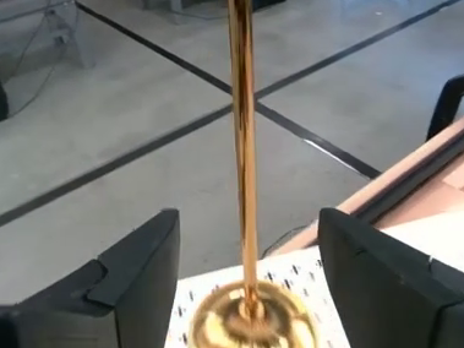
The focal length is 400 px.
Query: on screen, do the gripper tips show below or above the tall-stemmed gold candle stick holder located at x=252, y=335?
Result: above
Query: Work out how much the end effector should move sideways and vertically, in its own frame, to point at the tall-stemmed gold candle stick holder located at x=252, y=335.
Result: right: 0.9 centimetres / down: 9.9 centimetres
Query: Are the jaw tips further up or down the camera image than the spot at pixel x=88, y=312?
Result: up
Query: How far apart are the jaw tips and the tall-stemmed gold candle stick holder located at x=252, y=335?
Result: 11.9 centimetres
